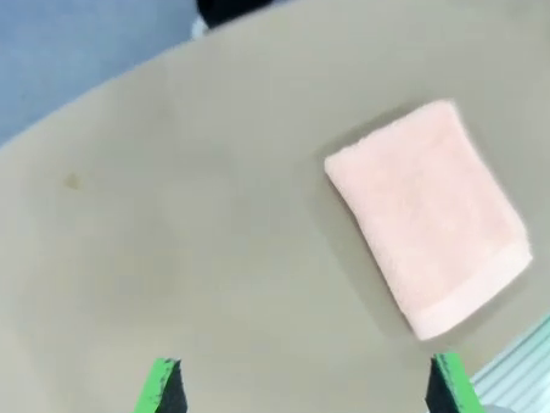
What depth would a depth sensor at the camera report for the surface at [546, 344], in cm?
Answer:
71.9 cm.
What depth would a depth sensor at the camera report for the surface at [22, 288], in cm?
Answer:
48.8 cm.
What depth would a depth sensor at the camera report for the surface at [195, 34], in cm?
Answer:
151.5 cm.
What depth would a depth sensor at the camera report for the surface at [22, 330], in cm?
Answer:
47.8 cm.
